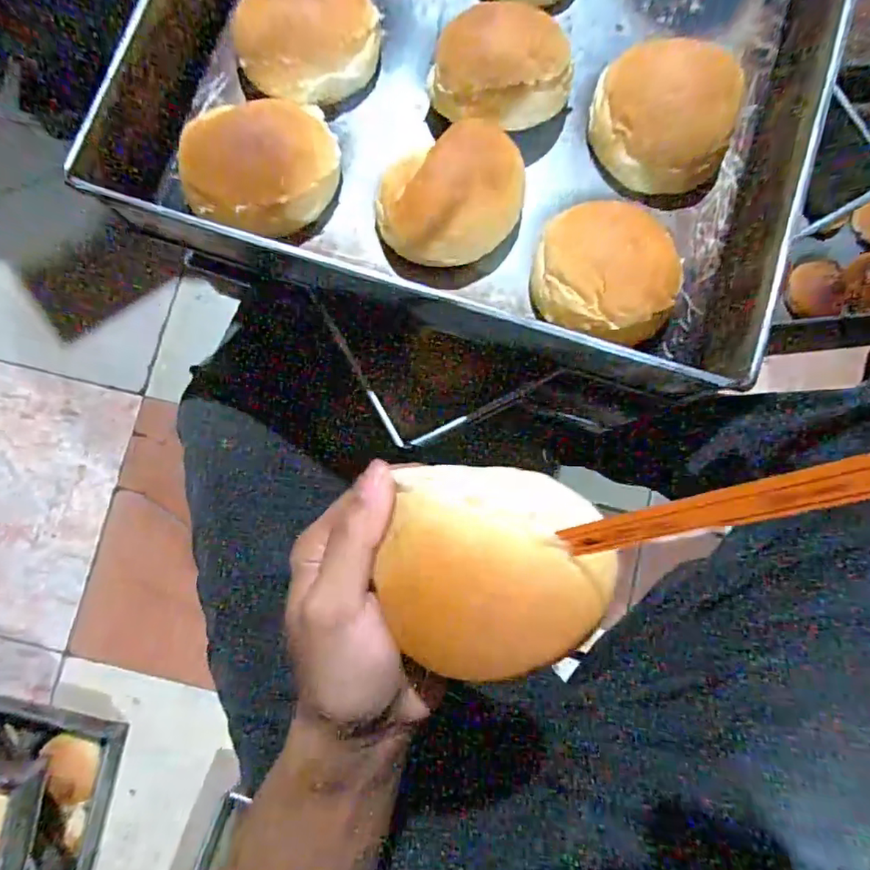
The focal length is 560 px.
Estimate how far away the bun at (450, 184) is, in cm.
37.0
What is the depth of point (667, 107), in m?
0.347
